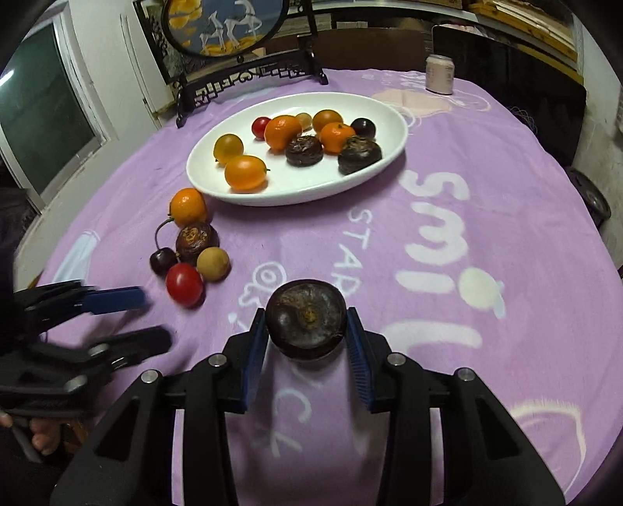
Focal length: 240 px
what depth is the spot at pixel (283, 296) at
Round it. -> 11 cm, roughly.
what depth is the spot at pixel (108, 269) at
Round it. -> 20 cm, roughly.
what depth is the spot at pixel (316, 238) at
Round it. -> 18 cm, roughly.
what depth is the spot at pixel (391, 137) at
Round it. -> 23 cm, roughly.
